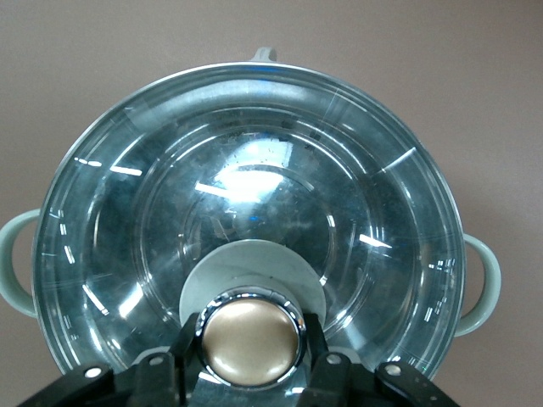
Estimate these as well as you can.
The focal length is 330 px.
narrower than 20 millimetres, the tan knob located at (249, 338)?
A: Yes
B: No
B
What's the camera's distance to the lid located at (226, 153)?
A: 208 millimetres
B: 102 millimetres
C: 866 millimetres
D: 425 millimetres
A
